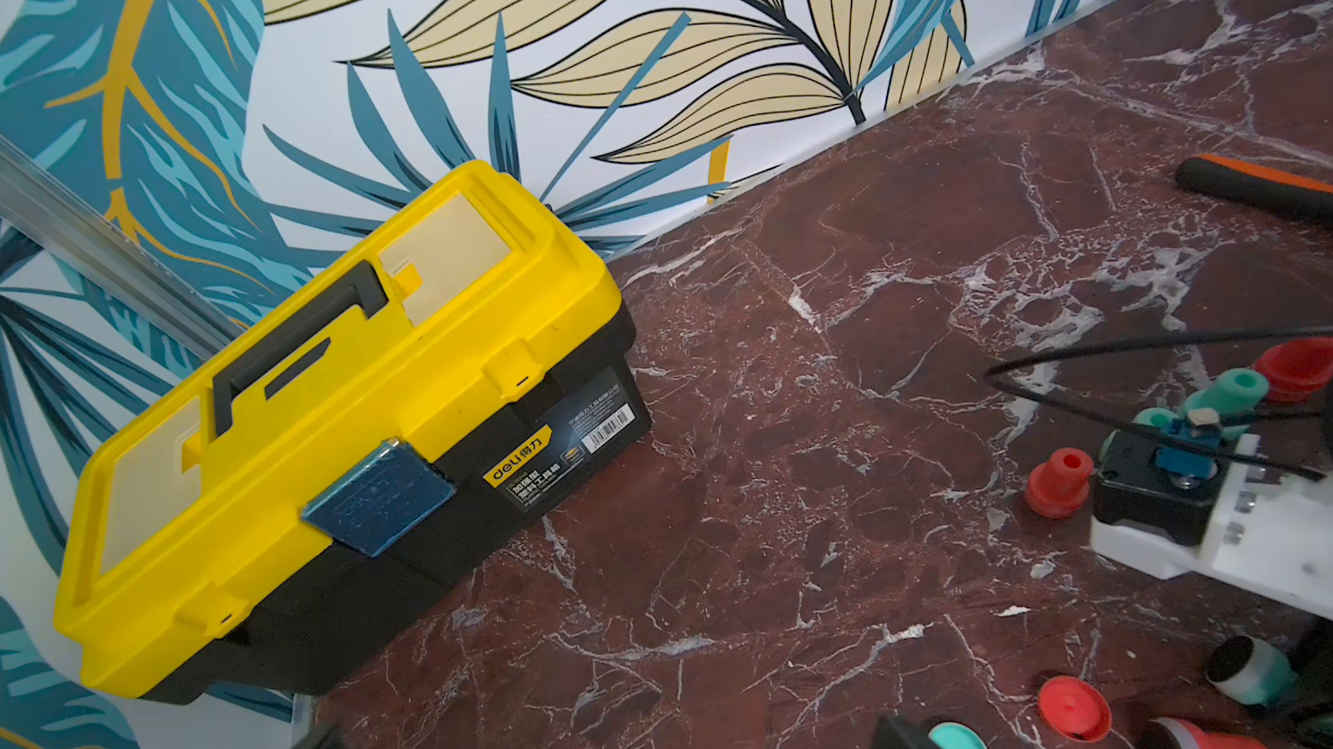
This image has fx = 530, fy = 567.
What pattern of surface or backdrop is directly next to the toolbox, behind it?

A leaf-patterned backdrop

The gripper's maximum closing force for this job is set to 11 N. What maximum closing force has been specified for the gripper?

11 N

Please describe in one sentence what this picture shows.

A yellow and black toolbox stands on a dark red marbled surface beside a leaf-patterned backdrop, with red and green plastic pieces, a black cable and a white device part at the right.

What is the depth value of the yellow toolbox seen at (344, 427) in inches? Just the number.

11.1

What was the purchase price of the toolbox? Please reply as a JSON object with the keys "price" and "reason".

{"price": null, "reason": "The purchase price cannot be determined from the photo."}

